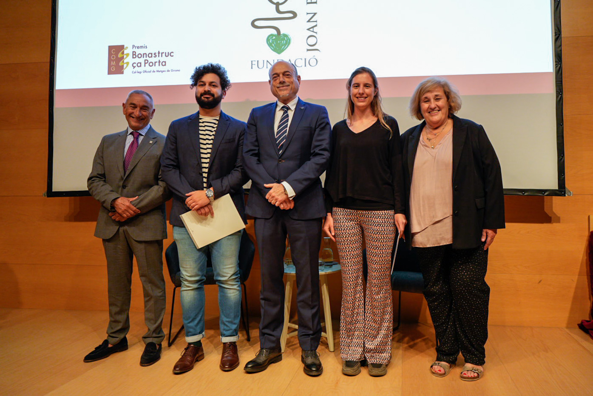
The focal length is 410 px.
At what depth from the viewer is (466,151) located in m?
2.14

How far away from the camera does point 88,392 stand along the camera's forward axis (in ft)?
6.76

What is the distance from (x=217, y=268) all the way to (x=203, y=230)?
25 centimetres

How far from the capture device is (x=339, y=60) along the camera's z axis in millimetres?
3012

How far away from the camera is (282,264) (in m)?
2.35

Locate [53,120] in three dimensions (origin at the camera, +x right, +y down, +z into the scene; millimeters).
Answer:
(-1990, -636, 3348)

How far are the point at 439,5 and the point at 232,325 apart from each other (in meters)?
2.62

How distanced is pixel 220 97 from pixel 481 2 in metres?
1.99

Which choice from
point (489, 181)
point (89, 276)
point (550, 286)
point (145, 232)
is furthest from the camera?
point (89, 276)

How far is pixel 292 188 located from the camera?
2.17 metres

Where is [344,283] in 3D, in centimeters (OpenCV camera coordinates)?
(27, 48, 229)

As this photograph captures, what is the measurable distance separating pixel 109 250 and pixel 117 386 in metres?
0.83

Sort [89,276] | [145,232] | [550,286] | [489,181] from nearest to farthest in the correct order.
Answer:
1. [489,181]
2. [145,232]
3. [550,286]
4. [89,276]

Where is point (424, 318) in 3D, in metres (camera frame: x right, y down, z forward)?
(1.00, 0.94, 3.19)

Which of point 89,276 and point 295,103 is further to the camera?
point 89,276

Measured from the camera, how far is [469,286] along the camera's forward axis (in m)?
2.15

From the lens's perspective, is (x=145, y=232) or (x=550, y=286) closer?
(x=145, y=232)

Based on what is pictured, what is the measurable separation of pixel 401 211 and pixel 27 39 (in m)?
3.60

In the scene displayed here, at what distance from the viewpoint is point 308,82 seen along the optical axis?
120 inches

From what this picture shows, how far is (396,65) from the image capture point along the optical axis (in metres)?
2.97

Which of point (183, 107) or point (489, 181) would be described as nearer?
point (489, 181)

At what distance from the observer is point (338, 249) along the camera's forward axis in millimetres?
2309

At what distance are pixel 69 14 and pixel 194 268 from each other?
8.14 feet
